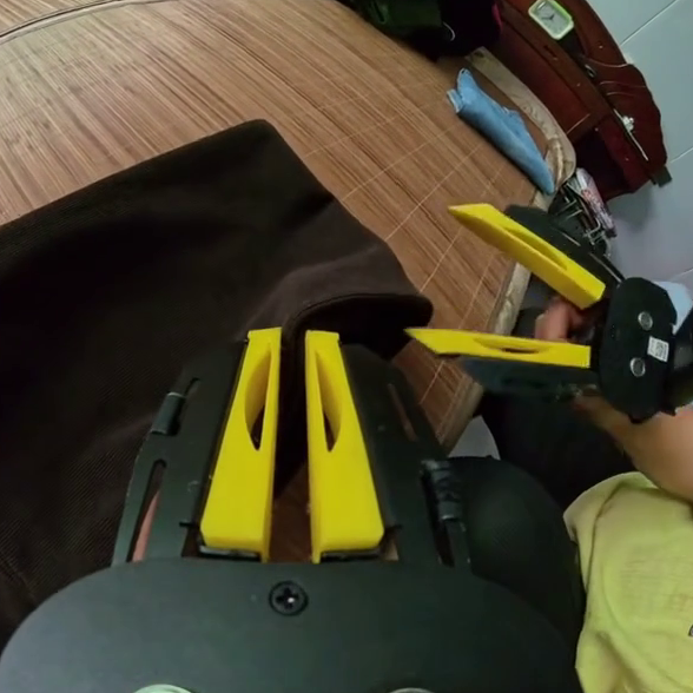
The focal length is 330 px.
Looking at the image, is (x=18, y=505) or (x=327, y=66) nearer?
(x=18, y=505)

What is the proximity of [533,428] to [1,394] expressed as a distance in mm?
631

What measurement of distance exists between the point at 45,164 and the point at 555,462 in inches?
29.36

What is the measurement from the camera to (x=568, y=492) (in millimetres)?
423

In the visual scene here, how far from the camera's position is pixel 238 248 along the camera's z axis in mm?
256

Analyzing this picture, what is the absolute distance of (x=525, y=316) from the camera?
542 mm

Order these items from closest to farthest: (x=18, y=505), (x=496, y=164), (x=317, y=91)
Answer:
(x=18, y=505) → (x=317, y=91) → (x=496, y=164)

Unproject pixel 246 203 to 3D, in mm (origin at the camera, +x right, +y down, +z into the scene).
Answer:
(-83, -125, 264)

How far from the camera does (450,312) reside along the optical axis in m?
0.404

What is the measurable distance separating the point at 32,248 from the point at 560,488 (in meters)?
0.664

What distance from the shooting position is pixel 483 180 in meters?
0.606

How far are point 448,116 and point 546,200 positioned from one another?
36.0 centimetres

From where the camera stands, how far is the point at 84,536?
0.471ft

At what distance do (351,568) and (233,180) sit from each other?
0.960 feet

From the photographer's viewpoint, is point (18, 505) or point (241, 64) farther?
point (241, 64)

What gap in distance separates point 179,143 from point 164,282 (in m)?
0.180

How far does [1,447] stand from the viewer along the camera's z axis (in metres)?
0.128

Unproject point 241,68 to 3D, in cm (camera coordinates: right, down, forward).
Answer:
(-13.2, -39.5, 35.6)

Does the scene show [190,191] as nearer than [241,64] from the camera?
Yes

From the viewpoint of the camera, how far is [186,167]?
0.228m

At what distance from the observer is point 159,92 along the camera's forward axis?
27.9cm

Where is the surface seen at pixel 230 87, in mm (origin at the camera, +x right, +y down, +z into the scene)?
(-136, -337, 335)

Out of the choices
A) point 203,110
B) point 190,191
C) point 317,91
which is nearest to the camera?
point 190,191
